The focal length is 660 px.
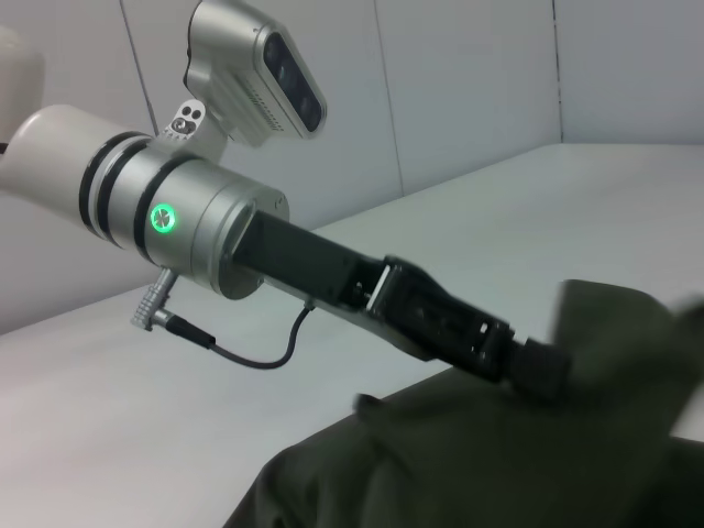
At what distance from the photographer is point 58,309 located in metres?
0.866

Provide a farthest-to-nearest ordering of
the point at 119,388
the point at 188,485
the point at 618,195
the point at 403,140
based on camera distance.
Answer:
the point at 403,140 → the point at 618,195 → the point at 119,388 → the point at 188,485

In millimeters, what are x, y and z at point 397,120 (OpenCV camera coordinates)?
(63, -236, 1076)

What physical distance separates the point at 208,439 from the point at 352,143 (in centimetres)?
64.2

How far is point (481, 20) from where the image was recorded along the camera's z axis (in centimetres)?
111.7

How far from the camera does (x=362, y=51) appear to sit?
39.90 inches

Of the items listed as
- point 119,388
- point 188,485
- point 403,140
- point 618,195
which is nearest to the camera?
point 188,485

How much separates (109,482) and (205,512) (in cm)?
9.7

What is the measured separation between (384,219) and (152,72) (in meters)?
0.381

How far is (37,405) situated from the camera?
2.016ft

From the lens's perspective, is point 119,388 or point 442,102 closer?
point 119,388

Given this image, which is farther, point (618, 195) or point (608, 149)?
point (608, 149)

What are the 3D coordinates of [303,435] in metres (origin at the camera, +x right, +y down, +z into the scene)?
(-0.040, 0.121, 0.479)

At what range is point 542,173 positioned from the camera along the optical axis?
1.091 meters

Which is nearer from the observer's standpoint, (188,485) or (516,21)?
(188,485)

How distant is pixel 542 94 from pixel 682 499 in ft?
3.311

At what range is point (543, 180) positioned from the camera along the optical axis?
104.4cm

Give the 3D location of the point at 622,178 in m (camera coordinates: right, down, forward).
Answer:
(0.381, -0.127, 0.970)

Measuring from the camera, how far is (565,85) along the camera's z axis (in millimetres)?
1217

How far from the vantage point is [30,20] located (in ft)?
2.527

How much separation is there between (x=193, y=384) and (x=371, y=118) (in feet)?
1.948

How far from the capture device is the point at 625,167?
1027 mm

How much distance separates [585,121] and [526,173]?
0.197m
